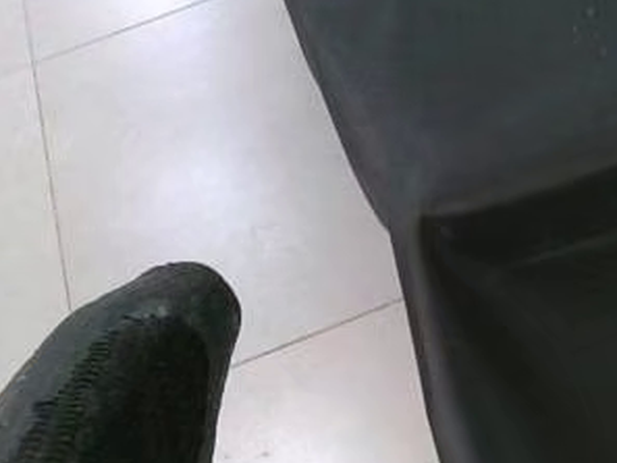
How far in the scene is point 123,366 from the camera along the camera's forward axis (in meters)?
0.079

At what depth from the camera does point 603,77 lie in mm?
183

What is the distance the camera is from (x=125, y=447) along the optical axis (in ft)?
0.249

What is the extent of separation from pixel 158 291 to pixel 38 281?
971 millimetres

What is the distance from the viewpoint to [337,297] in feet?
2.981

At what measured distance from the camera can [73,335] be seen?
8.3 centimetres

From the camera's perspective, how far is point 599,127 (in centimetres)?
17.9

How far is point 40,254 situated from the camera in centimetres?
104.0

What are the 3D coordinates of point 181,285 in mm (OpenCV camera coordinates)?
(-14, 6, 95)

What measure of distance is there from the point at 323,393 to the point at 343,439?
5.5cm

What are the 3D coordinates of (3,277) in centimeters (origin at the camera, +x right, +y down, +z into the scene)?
(-34.8, 5.2, 103.4)

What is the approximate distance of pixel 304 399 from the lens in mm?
881

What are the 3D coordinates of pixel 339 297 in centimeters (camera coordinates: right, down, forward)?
(3.4, 7.2, 90.8)

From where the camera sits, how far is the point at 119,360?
0.079m
